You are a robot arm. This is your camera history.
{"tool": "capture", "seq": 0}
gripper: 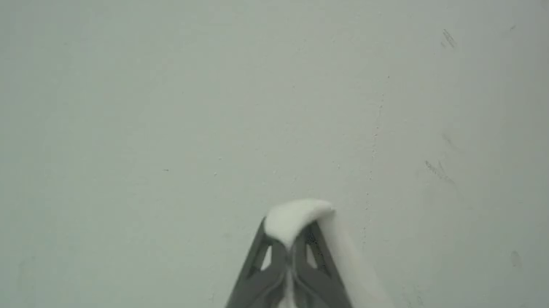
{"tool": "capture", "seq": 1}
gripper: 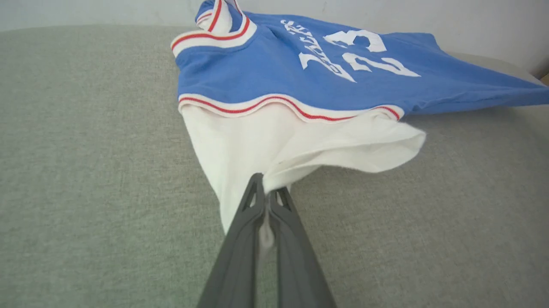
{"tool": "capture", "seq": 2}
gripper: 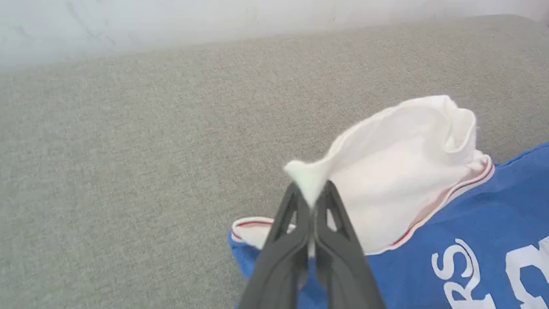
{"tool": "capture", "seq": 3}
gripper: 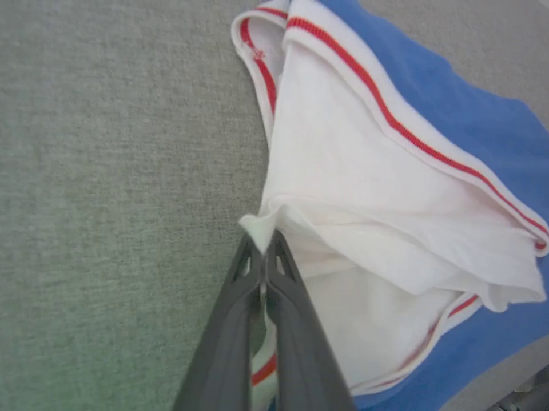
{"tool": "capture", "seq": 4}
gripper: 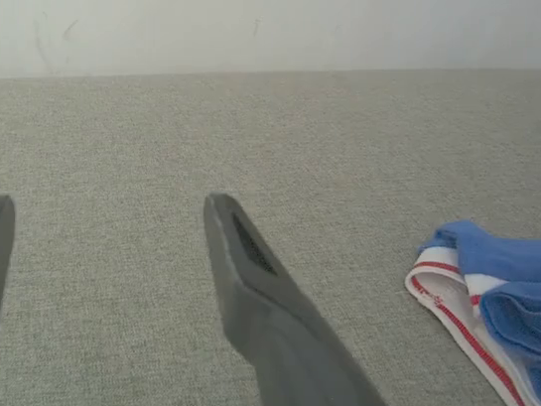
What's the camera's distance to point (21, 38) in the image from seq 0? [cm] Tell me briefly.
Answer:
Approximately 22.2 centimetres.
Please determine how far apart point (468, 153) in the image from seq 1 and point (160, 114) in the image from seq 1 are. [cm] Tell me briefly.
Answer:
About 28.5 centimetres, straight-line.
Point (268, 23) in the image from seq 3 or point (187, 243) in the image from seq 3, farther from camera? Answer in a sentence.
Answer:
Point (268, 23) in the image from seq 3 is further.
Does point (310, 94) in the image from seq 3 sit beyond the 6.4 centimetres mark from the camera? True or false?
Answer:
True.
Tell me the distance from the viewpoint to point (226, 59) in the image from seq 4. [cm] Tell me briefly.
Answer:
Roughly 62.4 centimetres.
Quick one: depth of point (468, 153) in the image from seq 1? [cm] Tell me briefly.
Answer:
20.1 centimetres from the camera.
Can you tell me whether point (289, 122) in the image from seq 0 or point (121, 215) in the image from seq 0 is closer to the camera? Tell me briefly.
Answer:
Should be point (121, 215) in the image from seq 0.
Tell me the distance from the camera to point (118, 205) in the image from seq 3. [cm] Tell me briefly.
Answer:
Estimated at 9.0 centimetres.
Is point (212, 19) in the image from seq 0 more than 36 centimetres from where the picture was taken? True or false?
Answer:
False.
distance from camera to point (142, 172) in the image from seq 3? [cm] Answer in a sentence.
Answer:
I'd estimate 9.3 centimetres.
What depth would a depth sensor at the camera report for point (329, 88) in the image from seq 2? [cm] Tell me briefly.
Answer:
33.5 centimetres from the camera.
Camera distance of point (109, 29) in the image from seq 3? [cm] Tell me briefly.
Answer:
Somewhere near 9.7 centimetres.
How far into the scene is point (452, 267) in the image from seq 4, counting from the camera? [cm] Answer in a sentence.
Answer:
It's 26.8 centimetres away.
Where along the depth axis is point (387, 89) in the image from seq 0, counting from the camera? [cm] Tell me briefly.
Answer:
About 25.3 centimetres.
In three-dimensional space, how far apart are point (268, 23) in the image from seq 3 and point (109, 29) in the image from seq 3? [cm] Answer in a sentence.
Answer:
My estimate is 6.2 centimetres.
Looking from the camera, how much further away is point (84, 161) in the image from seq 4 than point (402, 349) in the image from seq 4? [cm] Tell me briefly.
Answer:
About 5.5 centimetres further away.
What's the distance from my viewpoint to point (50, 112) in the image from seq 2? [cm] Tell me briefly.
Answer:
Maybe 29.1 centimetres.
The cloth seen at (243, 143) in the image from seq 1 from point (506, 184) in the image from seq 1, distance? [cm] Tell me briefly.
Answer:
Somewhere around 24.7 centimetres.
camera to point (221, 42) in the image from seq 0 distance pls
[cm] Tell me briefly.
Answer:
Roughly 25.3 centimetres from the viewpoint.
